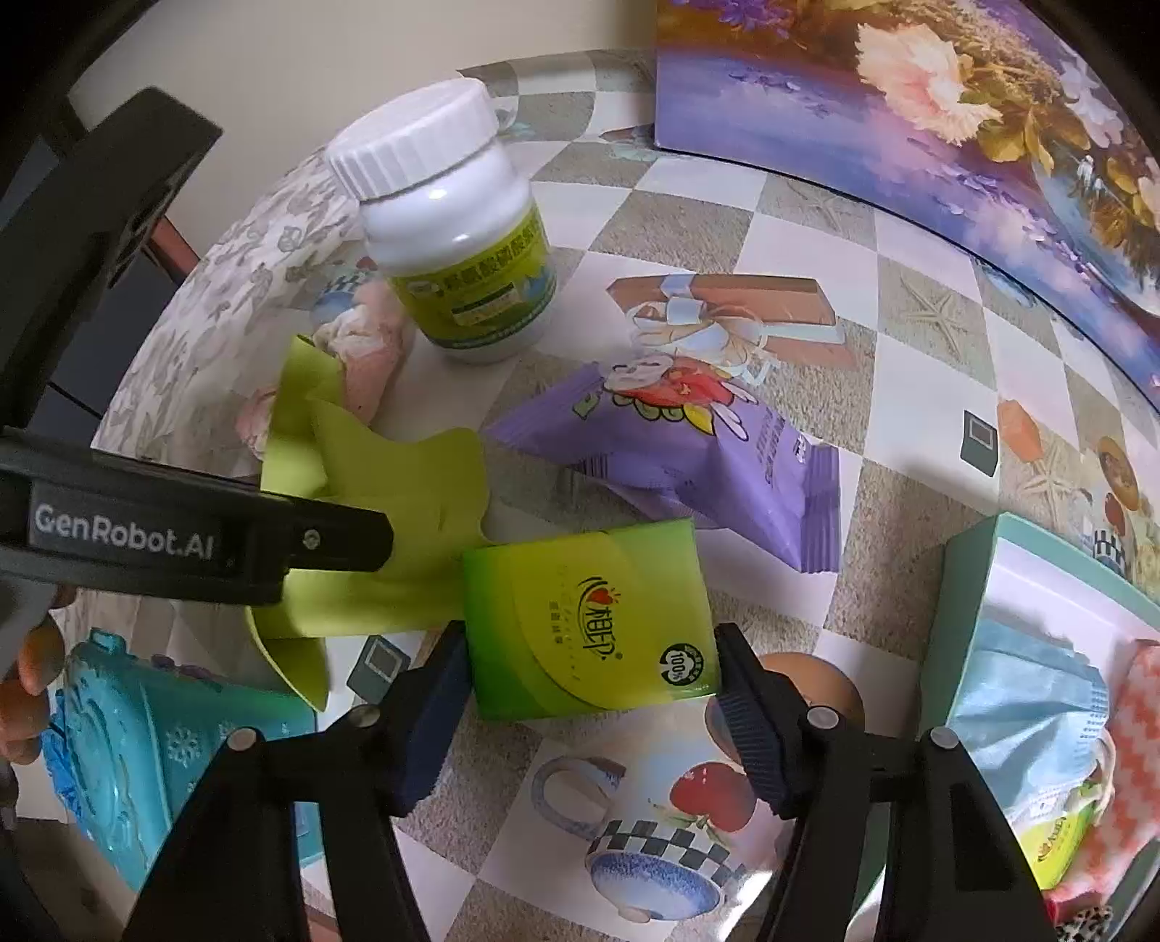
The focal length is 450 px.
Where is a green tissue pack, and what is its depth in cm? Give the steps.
Location: (588, 624)
Endpoints: (469, 640), (709, 606)
Apparent size = sqrt((709 - 469)**2 + (640 - 606)**2) = 242 px
True size ~ 6.1 cm
Distance from the camera = focal length * true size / apparent size = 450 * 6.1 / 242 = 11.3 cm
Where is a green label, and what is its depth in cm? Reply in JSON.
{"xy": [478, 291], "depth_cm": 12.6}
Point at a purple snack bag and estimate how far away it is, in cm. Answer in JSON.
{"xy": [689, 449], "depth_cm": 10.2}
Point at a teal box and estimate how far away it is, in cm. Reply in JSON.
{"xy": [965, 580], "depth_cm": 9.5}
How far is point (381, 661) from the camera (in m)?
0.135
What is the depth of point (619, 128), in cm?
22.5
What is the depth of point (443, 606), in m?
0.130
